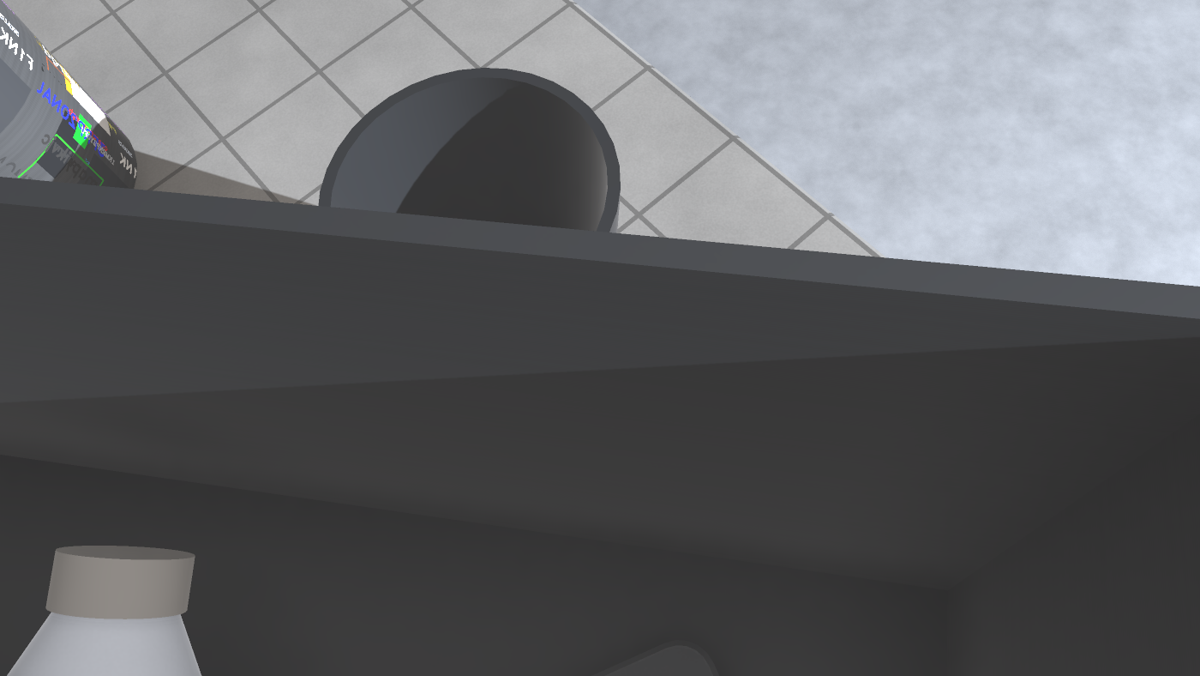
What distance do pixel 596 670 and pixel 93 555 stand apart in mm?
127

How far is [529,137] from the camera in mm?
246

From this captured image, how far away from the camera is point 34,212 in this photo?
0.127 m

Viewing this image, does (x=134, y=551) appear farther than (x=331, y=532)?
No

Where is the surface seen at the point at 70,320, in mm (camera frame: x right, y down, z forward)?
(-94, -3, 166)

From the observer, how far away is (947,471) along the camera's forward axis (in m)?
0.163

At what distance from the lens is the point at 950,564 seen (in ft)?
0.739

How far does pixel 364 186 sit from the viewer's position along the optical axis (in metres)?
0.234

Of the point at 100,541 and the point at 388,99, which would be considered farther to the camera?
the point at 100,541

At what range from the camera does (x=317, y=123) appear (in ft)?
1.128

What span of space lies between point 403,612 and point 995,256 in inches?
47.06

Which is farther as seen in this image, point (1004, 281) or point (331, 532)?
point (331, 532)

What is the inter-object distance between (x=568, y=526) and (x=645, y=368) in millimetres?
124

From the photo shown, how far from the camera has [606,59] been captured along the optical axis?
34.3 centimetres

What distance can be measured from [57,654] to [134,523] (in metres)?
0.083

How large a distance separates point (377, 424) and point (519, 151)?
0.092 m

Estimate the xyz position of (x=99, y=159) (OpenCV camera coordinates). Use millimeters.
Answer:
(-168, -60, 313)

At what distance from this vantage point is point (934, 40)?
1443 mm

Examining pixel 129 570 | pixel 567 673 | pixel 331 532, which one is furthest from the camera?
pixel 331 532

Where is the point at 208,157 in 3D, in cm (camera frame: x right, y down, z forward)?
(-14.3, -6.6, 34.2)

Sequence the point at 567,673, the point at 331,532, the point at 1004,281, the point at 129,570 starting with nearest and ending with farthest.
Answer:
the point at 1004,281
the point at 129,570
the point at 567,673
the point at 331,532

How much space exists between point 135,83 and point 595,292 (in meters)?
0.313

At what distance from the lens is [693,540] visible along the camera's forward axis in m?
0.247
